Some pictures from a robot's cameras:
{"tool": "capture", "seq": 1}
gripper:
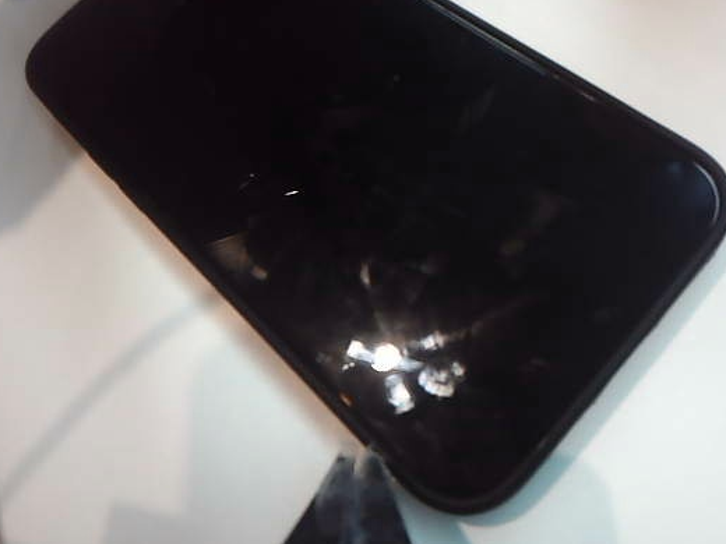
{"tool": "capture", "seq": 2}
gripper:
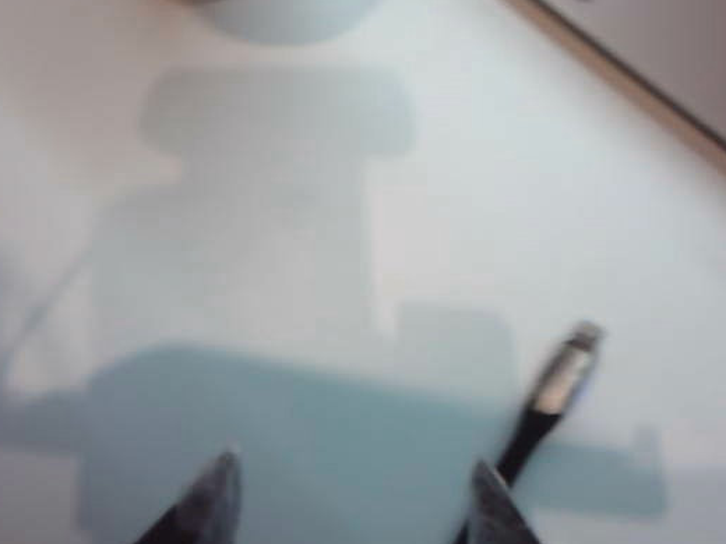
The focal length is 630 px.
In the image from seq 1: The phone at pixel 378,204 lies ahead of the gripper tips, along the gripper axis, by 2.0 inches.
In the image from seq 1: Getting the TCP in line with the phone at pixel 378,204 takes 0.0 inches right and 0.6 inches up.
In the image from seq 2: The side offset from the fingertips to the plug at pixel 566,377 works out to 1.9 inches right.
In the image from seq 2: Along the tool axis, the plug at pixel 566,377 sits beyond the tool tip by 2.5 inches.
